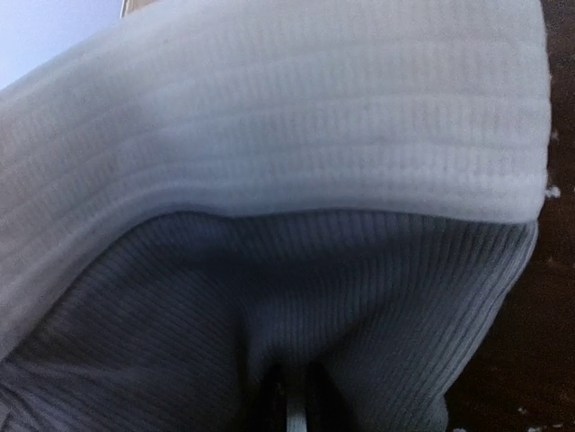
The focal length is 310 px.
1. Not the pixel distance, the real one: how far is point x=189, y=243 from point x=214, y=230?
I'd say 0.8 centimetres.
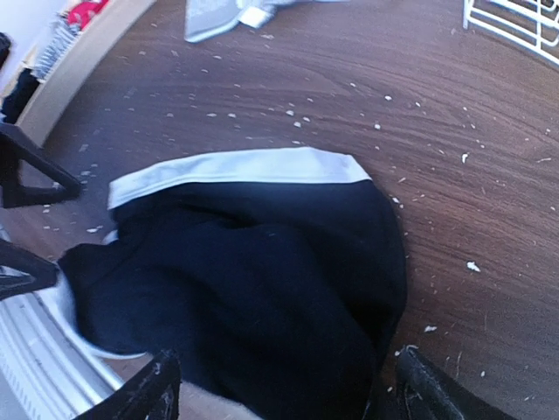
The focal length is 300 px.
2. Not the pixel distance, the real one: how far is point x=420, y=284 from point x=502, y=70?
I'd say 17.9 centimetres.
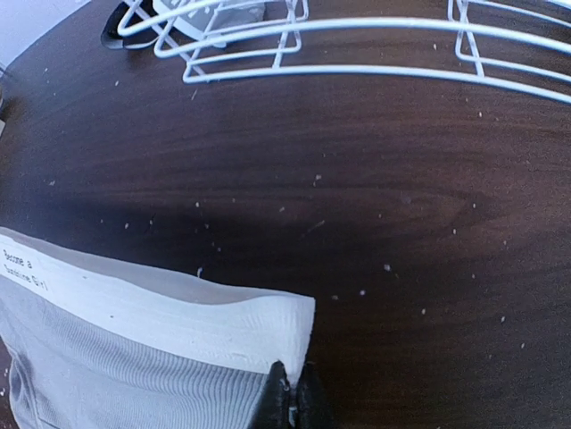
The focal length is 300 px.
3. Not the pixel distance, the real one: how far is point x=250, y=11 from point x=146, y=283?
I'd say 20.2 centimetres.
